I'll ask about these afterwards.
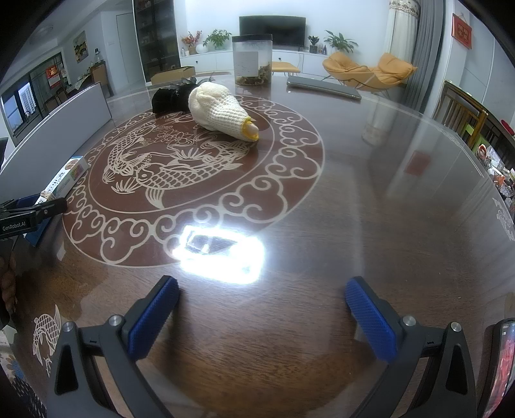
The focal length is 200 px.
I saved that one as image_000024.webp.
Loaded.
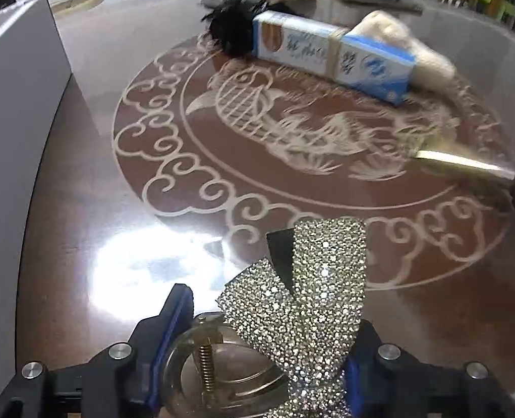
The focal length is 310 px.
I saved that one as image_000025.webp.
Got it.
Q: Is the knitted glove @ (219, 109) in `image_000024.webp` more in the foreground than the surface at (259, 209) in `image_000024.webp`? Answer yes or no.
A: No
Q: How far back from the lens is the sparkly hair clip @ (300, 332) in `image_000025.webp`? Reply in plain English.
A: The depth of the sparkly hair clip @ (300, 332) in `image_000025.webp` is 8.6 cm.
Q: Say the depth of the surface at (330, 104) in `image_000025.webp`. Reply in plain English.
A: The surface at (330, 104) in `image_000025.webp` lies at roughly 23.3 cm from the camera.
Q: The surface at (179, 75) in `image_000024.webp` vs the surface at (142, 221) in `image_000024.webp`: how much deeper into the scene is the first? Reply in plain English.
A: The difference in camera distance, the surface at (179, 75) in `image_000024.webp` minus the surface at (142, 221) in `image_000024.webp`, is 186.4 cm.
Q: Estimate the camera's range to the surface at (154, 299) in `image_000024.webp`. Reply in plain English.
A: The camera depth at the surface at (154, 299) in `image_000024.webp` is 8.2 cm.
